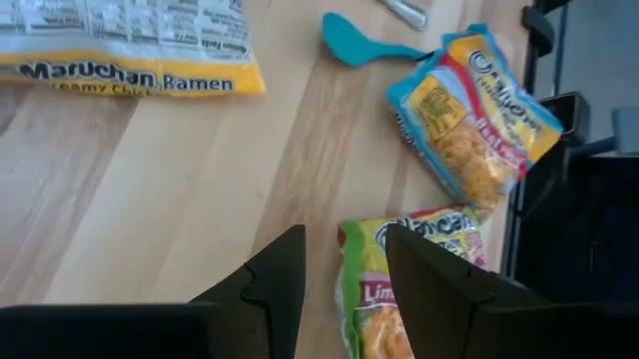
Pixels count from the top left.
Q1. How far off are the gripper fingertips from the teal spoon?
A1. About 185 millimeters.

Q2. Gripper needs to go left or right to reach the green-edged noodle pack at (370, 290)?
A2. Right.

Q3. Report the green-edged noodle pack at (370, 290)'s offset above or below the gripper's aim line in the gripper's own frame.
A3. 67 millimeters down.

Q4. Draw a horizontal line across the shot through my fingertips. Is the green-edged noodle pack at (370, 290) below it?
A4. Yes.

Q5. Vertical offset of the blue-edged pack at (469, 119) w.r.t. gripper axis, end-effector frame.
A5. 19 millimeters up.

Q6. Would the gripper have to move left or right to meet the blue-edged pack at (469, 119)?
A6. Right.

